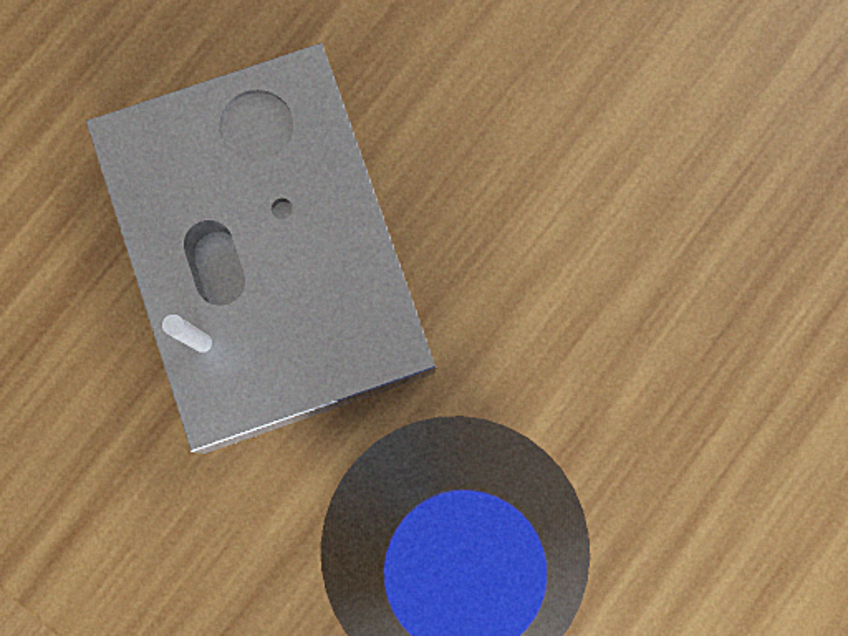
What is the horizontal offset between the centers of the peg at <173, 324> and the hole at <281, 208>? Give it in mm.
54mm.

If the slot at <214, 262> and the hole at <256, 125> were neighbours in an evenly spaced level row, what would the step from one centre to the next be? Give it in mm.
51mm.

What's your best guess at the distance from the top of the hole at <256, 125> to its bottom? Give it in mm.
3mm.

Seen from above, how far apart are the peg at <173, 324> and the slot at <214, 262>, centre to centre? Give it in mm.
28mm.

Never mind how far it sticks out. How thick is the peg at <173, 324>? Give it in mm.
6mm.

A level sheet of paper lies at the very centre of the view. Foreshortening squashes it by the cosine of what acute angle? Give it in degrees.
8 deg.

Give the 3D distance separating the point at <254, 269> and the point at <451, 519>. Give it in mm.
202mm.

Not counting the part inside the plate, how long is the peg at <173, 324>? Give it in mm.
48mm.

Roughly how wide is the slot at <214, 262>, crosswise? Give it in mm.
17mm.

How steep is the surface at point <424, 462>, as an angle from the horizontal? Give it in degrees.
65 deg.

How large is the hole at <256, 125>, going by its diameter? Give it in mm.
26mm.

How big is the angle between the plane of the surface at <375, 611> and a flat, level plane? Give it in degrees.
65 deg.

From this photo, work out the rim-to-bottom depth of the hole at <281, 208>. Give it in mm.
5mm.

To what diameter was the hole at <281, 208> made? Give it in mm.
8mm.

